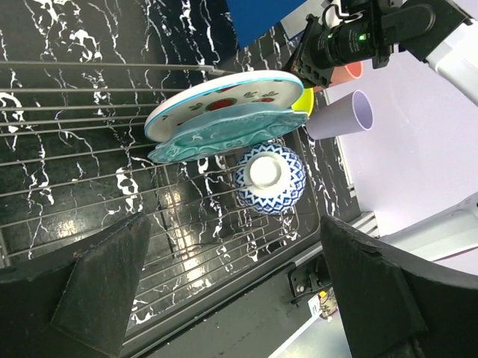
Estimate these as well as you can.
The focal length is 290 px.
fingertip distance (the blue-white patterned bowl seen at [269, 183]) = 27.2 cm
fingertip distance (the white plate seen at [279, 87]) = 25.6 cm
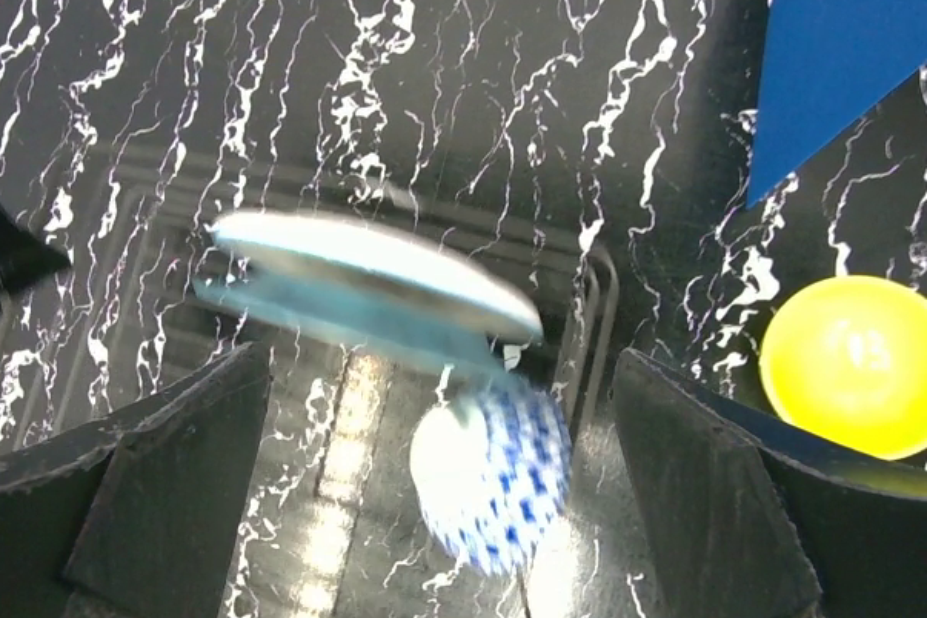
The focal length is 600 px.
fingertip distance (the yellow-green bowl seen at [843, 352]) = 36.7 cm
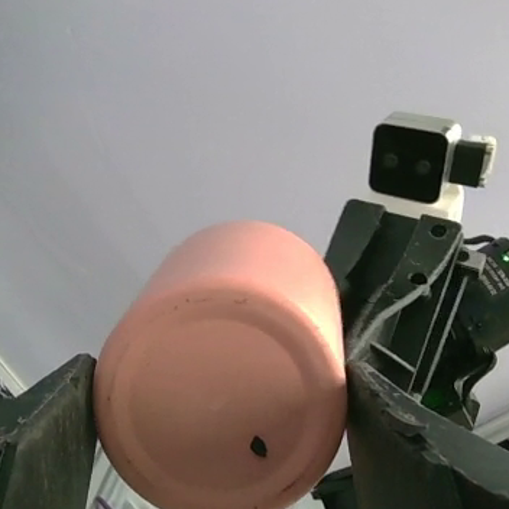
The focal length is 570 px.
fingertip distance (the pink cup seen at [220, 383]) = 2.0 cm
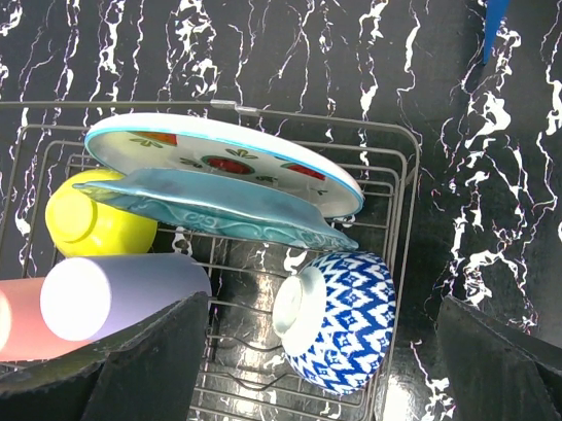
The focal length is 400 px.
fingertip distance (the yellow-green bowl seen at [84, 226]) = 31.6 cm
